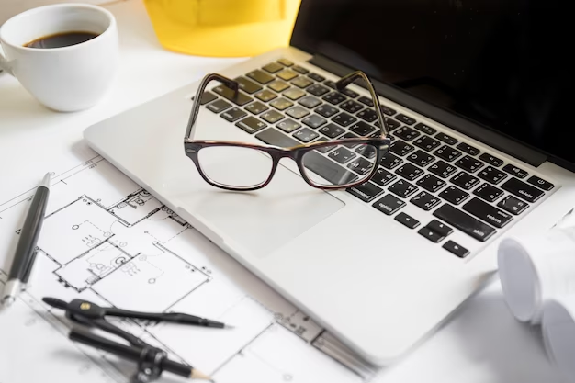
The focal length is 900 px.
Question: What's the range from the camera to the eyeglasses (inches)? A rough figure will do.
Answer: 25

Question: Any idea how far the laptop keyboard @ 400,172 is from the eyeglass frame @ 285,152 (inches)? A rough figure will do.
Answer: 3

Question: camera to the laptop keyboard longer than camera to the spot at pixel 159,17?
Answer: No

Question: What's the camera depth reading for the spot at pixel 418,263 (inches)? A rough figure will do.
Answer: 22

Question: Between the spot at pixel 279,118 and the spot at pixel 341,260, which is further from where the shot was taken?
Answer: spot at pixel 279,118

